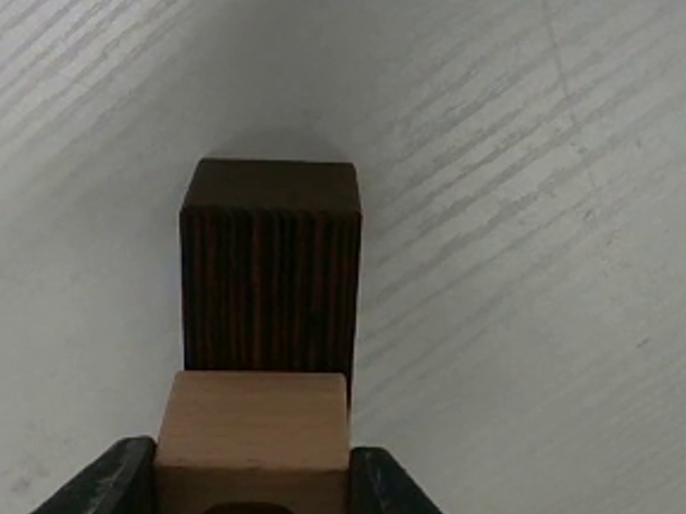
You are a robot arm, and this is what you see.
Q: How wide is the dark block located at <268, 225>, for grasping purposes?
A: 29 mm
